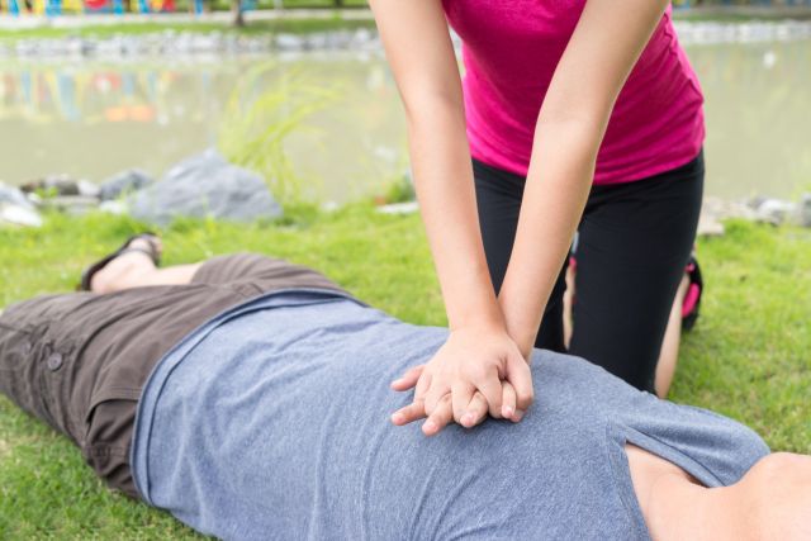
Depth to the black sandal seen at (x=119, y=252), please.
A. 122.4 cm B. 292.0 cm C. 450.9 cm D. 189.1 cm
B.
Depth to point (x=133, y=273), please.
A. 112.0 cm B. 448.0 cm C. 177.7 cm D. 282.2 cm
D.
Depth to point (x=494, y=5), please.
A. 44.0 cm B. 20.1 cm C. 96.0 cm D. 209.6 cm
D.
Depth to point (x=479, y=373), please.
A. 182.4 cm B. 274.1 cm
A.
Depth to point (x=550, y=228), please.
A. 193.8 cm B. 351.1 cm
A.
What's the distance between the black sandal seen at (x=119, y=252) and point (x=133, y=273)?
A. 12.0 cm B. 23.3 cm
A.
